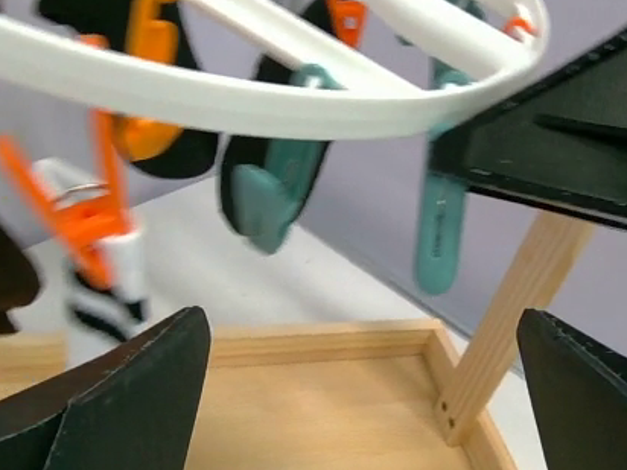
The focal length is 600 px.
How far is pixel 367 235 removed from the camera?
2.908 feet

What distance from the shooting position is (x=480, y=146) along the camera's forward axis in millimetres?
184

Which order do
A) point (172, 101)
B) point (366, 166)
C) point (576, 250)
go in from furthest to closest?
1. point (366, 166)
2. point (576, 250)
3. point (172, 101)

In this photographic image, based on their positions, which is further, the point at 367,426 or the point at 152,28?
the point at 367,426

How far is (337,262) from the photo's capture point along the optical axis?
2.686ft

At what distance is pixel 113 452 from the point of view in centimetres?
9.7

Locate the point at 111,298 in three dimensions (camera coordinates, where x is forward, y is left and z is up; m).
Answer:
(0.197, 0.064, -0.021)

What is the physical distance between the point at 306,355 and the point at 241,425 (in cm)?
10.7

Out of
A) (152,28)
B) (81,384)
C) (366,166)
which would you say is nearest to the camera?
(81,384)

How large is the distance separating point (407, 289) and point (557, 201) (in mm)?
674

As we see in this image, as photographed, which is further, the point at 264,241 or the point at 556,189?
the point at 264,241

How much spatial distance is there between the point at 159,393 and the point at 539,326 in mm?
83

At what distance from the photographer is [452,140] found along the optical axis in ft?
0.618

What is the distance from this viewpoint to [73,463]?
0.085 meters

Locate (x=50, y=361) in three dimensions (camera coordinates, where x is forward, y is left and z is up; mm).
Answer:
(568, 240, -117)

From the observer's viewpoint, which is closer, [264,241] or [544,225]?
[264,241]

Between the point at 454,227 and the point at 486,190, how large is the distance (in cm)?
1.7

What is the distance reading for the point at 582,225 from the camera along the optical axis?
16.82 inches

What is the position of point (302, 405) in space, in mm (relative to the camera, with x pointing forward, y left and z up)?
(610, 11, -175)

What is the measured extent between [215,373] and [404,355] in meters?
0.214

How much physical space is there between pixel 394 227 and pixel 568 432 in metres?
0.740

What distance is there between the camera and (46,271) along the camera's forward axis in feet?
2.288

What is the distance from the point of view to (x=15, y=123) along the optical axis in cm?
62.8
